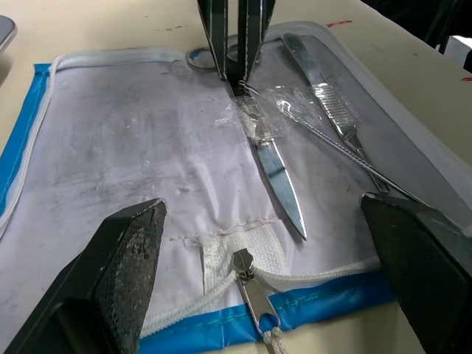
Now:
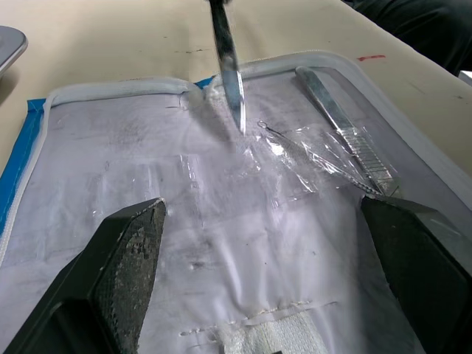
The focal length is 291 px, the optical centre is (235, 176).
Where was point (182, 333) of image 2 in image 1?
[170, 239]
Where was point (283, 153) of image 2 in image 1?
[258, 107]
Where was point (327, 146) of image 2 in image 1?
[298, 99]
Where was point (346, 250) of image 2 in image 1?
[306, 179]
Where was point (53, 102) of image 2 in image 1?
[58, 66]
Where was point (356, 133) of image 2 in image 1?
[327, 88]
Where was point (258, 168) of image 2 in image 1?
[236, 119]
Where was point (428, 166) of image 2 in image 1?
[384, 115]
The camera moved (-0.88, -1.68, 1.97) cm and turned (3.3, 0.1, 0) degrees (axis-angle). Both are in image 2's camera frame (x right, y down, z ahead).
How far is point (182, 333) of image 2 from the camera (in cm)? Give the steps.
In image 1: (170, 239)
Lens distortion: small
Without the rotation = (170, 239) rotated by (-3.3, -0.1, 0) degrees = (169, 257)
Disparity in y = 257 − 333 = -76 px
Pixels from centre = 257 − 176 = 81 px
Depth = (focal length × move down − pixels from centre × move ahead) ÷ disparity = (291 × (-1.68) − 81 × 1.97) ÷ (-76) = (-488.88 − 159.57) ÷ (-76) = -648.45 ÷ (-76) = 8.5 cm
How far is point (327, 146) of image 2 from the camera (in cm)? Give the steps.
In image 1: (298, 99)
Lens distortion: small
Without the rotation = (298, 99) rotated by (-3.3, -0.1, 0) degrees = (297, 117)
Disparity in x = 297 − 327 = -30 px
Pixels from centre = 297 − 235 = 62 px
Depth = (focal length × move right − pixels from centre × move ahead) ÷ disparity = (291 × (-0.88) − 62 × 1.97) ÷ (-30) = (-256.08 − 122.14) ÷ (-30) = -378.22 ÷ (-30) = 12.6 cm
